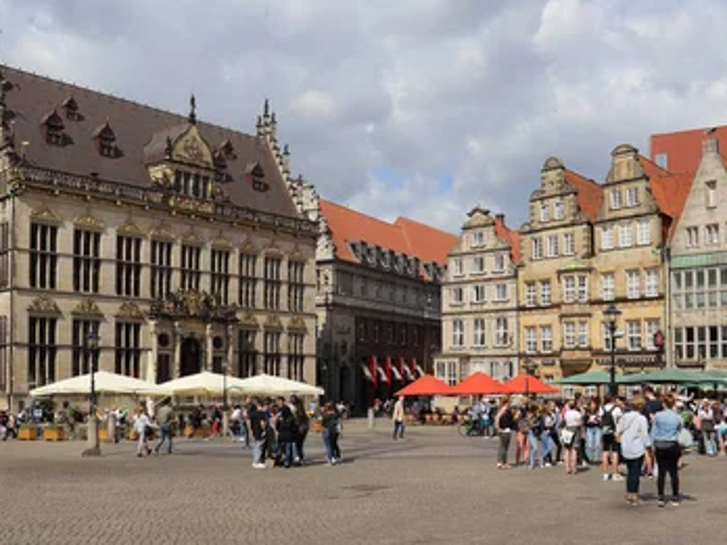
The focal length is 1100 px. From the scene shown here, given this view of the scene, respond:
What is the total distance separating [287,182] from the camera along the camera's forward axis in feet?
223

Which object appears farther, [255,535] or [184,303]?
[184,303]

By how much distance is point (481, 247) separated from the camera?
6596 centimetres

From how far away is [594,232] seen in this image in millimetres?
60066

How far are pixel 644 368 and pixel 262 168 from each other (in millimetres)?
25890

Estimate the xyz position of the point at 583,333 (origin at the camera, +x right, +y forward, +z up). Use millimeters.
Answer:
(12103, 59802, -3334)

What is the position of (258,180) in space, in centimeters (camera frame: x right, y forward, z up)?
(-622, 6587, 544)

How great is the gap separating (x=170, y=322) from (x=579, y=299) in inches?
866

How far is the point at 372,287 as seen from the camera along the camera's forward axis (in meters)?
77.2

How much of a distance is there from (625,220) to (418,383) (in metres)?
18.7

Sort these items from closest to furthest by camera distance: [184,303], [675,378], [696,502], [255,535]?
[255,535] → [696,502] → [675,378] → [184,303]

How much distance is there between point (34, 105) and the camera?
55964 mm

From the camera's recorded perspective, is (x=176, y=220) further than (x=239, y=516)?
Yes

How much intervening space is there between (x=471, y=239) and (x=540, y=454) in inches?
1657

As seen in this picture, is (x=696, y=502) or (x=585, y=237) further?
(x=585, y=237)

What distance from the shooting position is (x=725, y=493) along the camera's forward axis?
1761 centimetres

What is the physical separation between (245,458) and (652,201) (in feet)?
114

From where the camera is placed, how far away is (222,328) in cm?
5999

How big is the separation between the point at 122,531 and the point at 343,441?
936 inches

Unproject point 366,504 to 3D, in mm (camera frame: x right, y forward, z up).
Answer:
(52, 17189, -3611)

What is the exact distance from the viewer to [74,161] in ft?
182

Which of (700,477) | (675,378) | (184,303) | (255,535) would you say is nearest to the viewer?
(255,535)

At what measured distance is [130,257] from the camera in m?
56.5
